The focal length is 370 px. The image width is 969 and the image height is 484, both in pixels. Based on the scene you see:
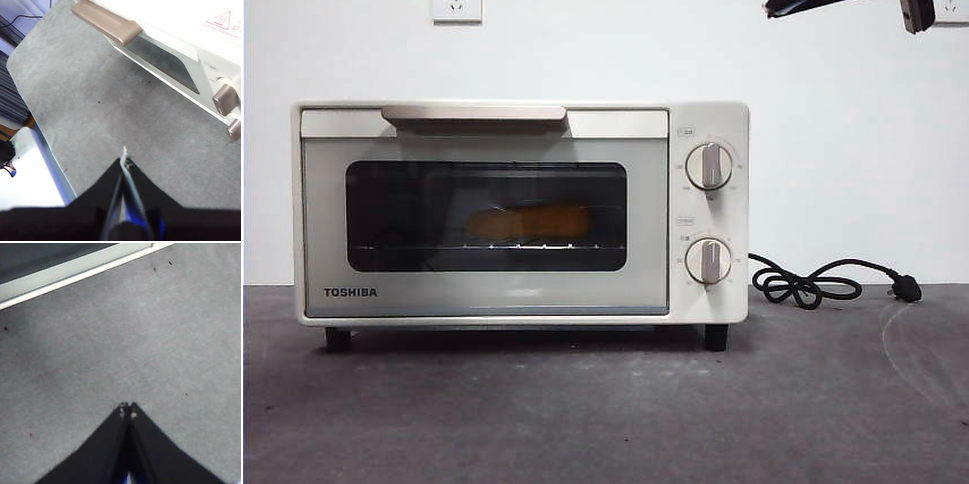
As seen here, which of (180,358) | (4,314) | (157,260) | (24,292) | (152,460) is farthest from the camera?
(157,260)

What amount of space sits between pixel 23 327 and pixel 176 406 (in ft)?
0.605

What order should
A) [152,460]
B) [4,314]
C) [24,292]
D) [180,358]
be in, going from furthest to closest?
[180,358], [4,314], [24,292], [152,460]

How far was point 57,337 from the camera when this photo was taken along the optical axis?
395mm

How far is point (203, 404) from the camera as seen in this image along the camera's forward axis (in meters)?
0.414

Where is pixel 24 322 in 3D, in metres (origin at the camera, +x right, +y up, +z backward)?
(-0.101, 0.043, -0.391)

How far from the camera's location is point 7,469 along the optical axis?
34.5 centimetres

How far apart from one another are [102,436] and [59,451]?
0.270m

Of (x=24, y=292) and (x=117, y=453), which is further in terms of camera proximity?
(x=24, y=292)

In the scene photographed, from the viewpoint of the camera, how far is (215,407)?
0.417 m

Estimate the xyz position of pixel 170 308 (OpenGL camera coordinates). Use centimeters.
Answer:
(6.0, 6.6, -44.1)

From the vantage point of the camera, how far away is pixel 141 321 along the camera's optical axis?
0.426m

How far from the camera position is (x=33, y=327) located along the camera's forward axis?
392mm

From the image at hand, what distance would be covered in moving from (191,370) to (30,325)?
0.185 metres

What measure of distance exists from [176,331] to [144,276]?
0.259 feet

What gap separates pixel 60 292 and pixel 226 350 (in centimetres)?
20.7

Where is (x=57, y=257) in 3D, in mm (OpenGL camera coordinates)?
(-59, 99, -344)

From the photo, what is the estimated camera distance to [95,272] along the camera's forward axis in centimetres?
39.8

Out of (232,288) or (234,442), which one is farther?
(232,288)

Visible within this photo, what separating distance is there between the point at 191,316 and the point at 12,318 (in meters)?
0.207

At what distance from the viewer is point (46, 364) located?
15.09 inches

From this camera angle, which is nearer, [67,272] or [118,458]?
[118,458]

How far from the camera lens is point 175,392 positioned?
40.9cm
